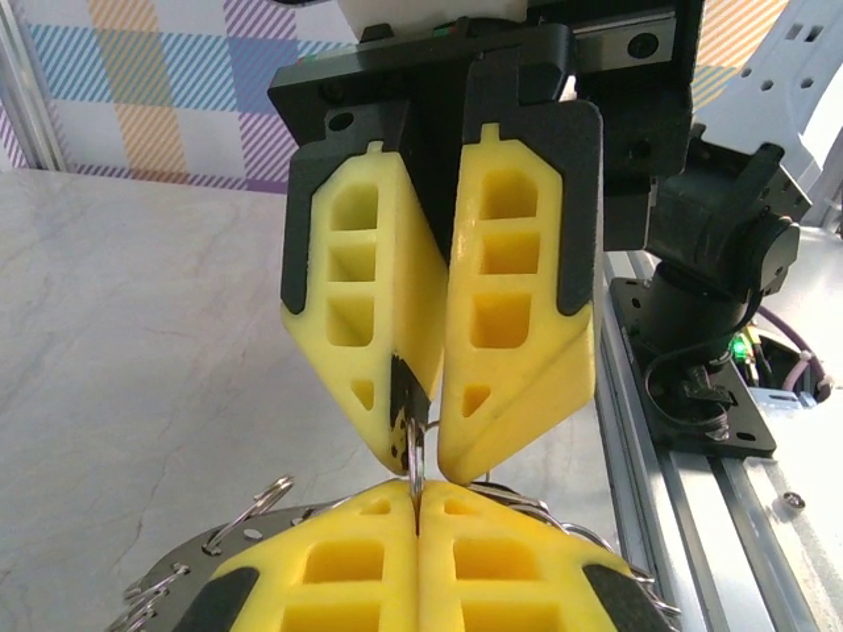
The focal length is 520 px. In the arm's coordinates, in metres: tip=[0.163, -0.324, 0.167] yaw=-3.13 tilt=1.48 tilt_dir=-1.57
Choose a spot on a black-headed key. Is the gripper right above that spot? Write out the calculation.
Black-headed key: at (405, 383)
Spot straight below the gripper: below the picture
Offset right in the picture ≈ -0.003 m
Offset up in the picture ≈ 0.020 m
Picture right, in the arm's axes = (cos(yaw), sin(yaw)) = (cos(-3.13), sin(-3.13)) = (-1.000, -0.012)
Picture up, in the arm's axes = (-sin(yaw), cos(yaw)) = (0.012, -1.000)
Move = offset right × picture right + offset up × picture up = -0.003 × (-1.000, -0.012) + 0.020 × (0.012, -1.000) = (0.003, -0.020) m
New position = tip + move = (0.163, -0.324) + (0.003, -0.020) = (0.166, -0.344) m
Distance to move = √(0.003² + (-0.020)²) = 0.02022 m
Lined up (within 0.02 m)? 0.02022 ≥ 0.02, so no
